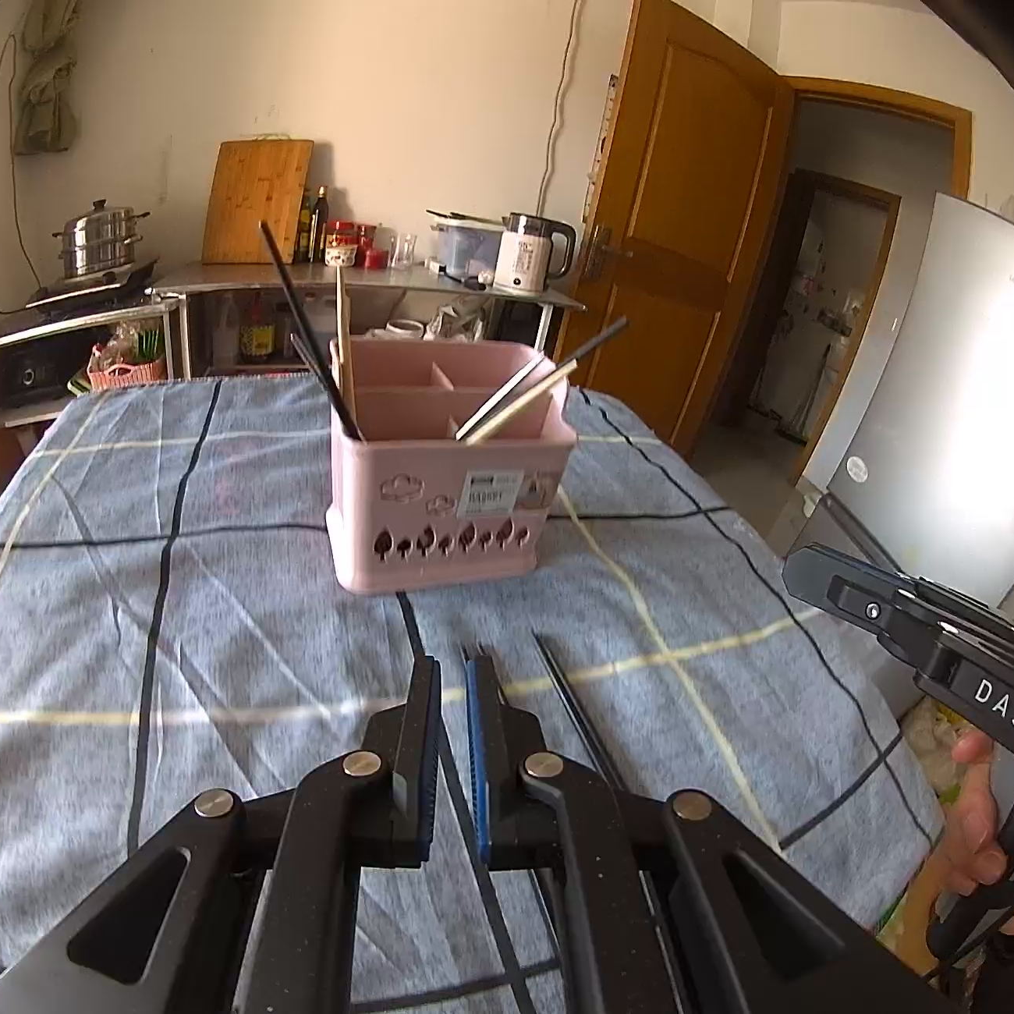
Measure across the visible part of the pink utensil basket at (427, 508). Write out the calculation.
Physical size ≈ 17.0 cm
Opposite edges: (448, 583), (454, 342)
Apparent size = √((454 - 448)² + (583 - 342)²) = 241 px
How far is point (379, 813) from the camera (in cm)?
7.2
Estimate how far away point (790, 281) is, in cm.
233.3
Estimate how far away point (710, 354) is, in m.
1.595
